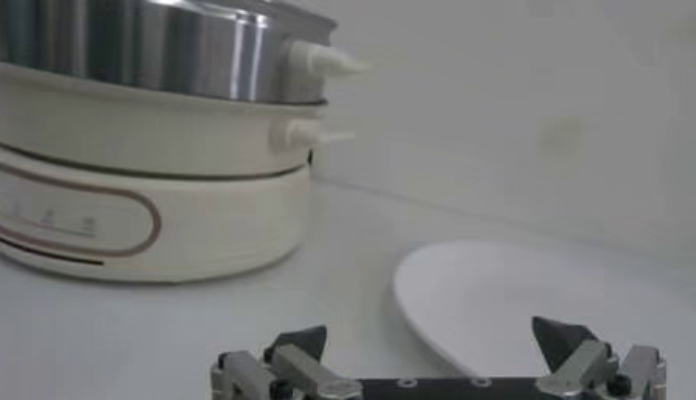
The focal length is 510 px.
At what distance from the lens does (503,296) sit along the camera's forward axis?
47.6 centimetres

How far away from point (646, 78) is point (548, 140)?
0.500 feet

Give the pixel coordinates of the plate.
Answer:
(592,322)

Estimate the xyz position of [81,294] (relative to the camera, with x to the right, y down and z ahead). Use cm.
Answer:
(-19.1, 6.9, 39.2)

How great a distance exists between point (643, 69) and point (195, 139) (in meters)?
0.589

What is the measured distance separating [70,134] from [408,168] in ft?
1.564

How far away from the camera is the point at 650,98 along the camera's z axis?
0.658 metres

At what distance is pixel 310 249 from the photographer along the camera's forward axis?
0.532 m

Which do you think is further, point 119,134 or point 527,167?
point 527,167

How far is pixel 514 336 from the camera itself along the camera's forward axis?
1.322 ft

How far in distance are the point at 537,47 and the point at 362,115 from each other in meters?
0.265

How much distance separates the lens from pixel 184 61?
1.200ft

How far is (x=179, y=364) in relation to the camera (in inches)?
12.88

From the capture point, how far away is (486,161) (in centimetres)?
73.0

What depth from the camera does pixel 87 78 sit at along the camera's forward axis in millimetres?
356

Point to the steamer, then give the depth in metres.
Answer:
(125, 120), 0.369 metres

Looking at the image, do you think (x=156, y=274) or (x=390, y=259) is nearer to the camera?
(x=156, y=274)

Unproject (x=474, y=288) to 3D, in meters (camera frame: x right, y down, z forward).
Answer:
(0.121, 0.084, 0.477)

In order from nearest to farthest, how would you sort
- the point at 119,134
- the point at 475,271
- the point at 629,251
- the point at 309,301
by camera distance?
the point at 119,134
the point at 309,301
the point at 475,271
the point at 629,251
